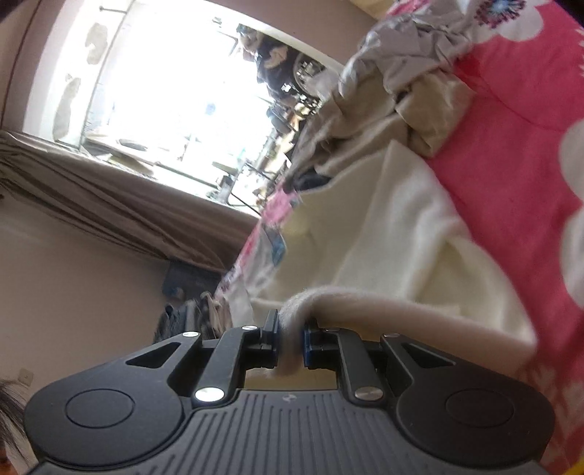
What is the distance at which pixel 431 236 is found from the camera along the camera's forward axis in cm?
24.3

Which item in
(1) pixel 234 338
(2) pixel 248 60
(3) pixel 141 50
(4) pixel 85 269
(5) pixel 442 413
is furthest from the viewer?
(3) pixel 141 50

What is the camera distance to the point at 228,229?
6.009 feet

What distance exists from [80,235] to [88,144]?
3.520 ft

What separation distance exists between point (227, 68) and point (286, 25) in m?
1.721

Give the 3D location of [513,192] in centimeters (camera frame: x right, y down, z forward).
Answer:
(21.8, -5.8, 19.8)

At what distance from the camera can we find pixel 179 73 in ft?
8.160

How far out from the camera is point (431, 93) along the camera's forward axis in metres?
0.299

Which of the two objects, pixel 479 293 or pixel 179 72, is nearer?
pixel 479 293

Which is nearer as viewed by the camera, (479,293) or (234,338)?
(234,338)

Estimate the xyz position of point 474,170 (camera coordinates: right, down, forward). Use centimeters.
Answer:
(20.8, -9.1, 25.0)

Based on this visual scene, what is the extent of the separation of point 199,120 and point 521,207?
3347mm

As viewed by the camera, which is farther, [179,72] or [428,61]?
[179,72]

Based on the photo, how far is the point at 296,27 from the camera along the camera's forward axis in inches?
47.24

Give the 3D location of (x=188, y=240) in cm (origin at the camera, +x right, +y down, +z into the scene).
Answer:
(-71.4, -6.8, 182.5)

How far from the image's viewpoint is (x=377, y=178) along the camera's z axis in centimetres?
36.3

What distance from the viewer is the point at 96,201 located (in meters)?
1.476

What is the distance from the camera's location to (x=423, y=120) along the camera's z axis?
312 millimetres

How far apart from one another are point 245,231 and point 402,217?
162.1 centimetres

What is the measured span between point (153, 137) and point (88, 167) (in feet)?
5.528

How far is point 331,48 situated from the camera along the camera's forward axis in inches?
50.77

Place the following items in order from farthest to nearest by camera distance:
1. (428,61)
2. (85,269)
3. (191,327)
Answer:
1. (85,269)
2. (191,327)
3. (428,61)

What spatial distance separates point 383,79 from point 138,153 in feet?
8.525
